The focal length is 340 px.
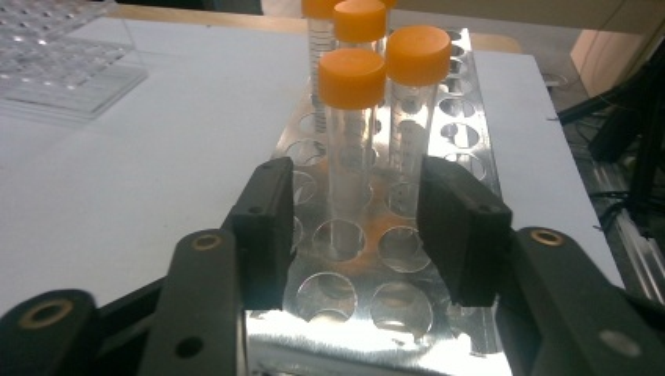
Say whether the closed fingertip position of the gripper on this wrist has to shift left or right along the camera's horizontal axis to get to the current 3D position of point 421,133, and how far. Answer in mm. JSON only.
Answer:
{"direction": "right", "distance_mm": 23}

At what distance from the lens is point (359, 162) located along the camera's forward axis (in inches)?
4.54

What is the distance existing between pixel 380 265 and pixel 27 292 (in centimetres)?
20.3

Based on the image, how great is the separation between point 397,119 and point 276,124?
18.7 cm

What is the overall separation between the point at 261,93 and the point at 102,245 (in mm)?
191

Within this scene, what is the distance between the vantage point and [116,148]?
0.28m

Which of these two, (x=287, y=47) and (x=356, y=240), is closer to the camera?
(x=356, y=240)

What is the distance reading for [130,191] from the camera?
0.24m

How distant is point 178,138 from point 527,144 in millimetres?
290

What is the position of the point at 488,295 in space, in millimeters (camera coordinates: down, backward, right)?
(25, -80, 37)

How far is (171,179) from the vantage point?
0.822 feet

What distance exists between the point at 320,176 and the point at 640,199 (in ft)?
4.38

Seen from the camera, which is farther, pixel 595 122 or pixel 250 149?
pixel 595 122

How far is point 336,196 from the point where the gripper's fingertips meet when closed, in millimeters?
17

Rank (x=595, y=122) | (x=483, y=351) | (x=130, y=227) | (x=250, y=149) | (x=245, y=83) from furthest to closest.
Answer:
(x=595, y=122), (x=245, y=83), (x=250, y=149), (x=130, y=227), (x=483, y=351)

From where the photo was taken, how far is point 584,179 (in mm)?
1225

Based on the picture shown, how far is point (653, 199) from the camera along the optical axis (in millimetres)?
1075

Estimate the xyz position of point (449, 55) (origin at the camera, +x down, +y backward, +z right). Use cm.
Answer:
(-4.3, -10.9, 3.8)

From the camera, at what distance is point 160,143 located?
0.28m

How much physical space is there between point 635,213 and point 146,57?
1385 millimetres

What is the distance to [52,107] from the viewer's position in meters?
0.32

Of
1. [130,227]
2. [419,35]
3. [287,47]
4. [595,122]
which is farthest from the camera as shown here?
[595,122]

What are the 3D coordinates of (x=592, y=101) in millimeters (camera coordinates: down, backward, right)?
(-306, -1172, 906)

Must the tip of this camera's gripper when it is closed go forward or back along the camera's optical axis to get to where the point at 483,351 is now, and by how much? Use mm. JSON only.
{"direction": "back", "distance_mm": 24}

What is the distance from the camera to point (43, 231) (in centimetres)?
21.8

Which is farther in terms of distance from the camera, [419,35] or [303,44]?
[303,44]

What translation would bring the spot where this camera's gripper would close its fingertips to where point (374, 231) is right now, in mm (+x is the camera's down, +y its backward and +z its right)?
(8, -16, 7)
